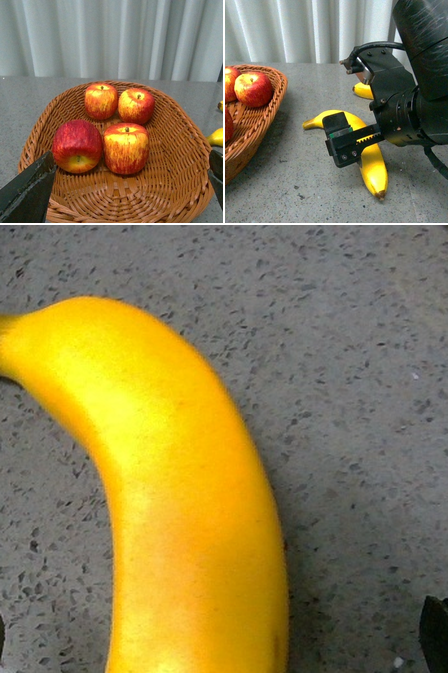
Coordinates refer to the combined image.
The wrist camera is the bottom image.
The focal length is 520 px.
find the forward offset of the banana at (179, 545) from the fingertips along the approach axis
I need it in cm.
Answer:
0.6 centimeters or so.
